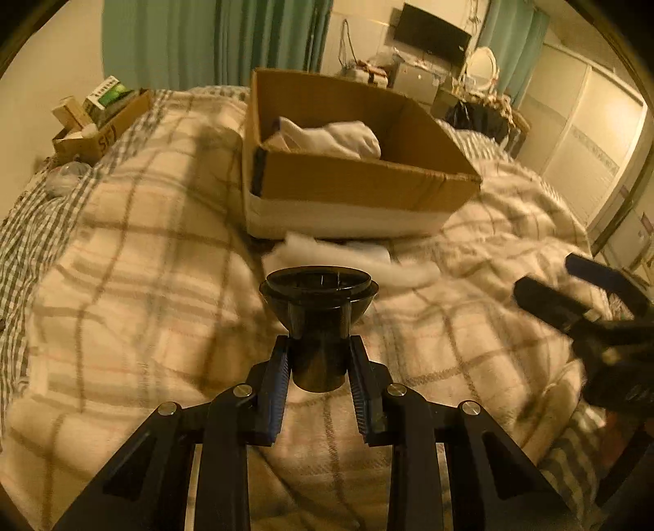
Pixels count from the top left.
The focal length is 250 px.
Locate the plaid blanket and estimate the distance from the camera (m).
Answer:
[135, 286], 0.15 meters
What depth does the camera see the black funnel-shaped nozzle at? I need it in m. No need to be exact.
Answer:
Approx. 0.10 meters.
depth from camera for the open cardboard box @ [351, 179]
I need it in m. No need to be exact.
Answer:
Approx. 0.16 meters.
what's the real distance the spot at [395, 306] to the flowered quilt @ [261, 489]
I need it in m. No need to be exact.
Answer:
Not in the image.
